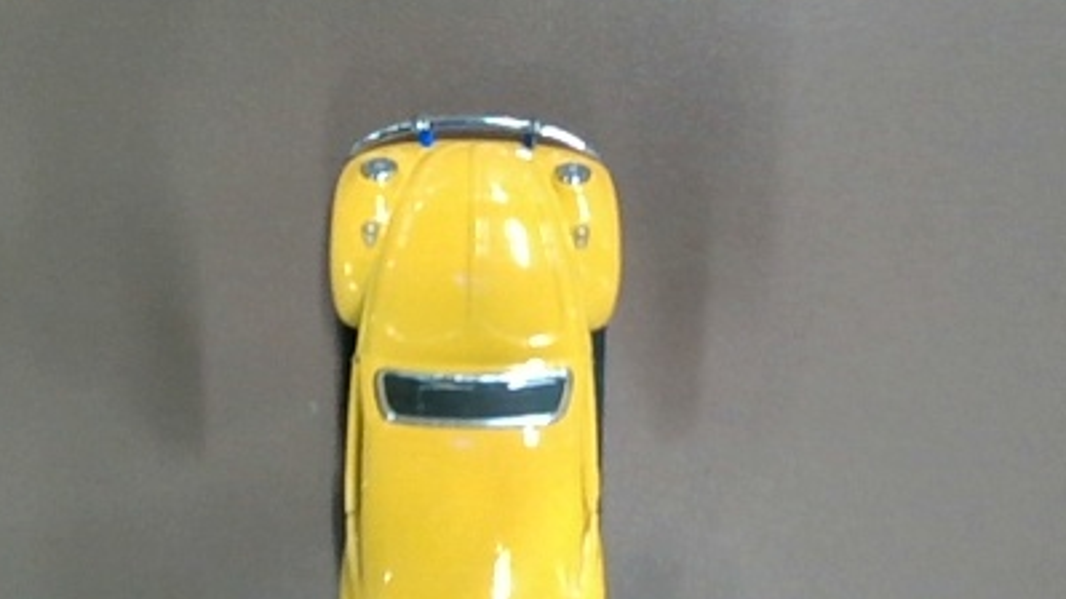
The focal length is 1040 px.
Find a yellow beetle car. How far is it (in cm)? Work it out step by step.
Pixel: (476, 231)
Edge pixels: (345, 431), (599, 431)
Size in the image = 599 − 345 = 254 px
Actual size ≈ 3.9 cm
Depth = focal length × actual size / size in the image = 1040 × 3.9 / 254 = 16.0 cm
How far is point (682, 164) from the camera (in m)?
0.18
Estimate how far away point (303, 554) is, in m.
0.19
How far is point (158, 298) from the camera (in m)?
0.18
